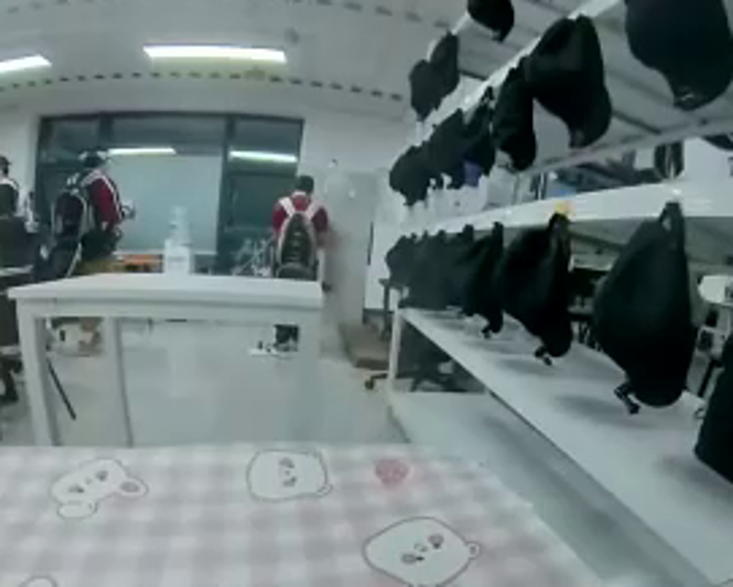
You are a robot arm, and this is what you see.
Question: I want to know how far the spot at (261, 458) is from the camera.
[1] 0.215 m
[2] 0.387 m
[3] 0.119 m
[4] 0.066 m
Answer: 2

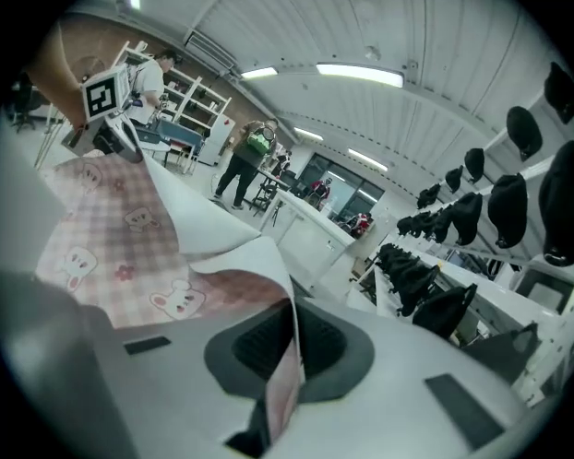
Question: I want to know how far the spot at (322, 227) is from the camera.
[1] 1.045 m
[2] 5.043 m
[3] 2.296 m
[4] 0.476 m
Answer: 1

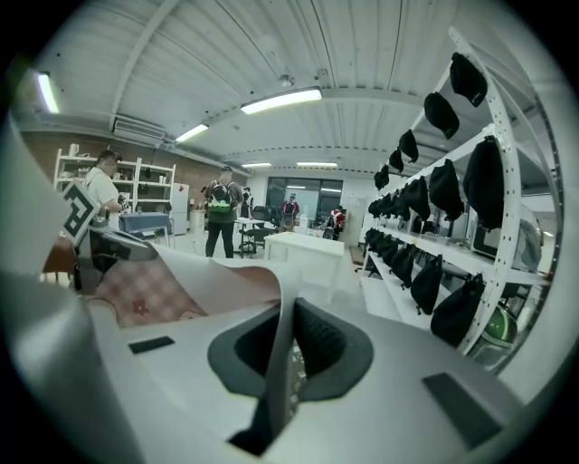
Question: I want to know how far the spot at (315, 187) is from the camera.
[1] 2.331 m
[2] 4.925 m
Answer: 2

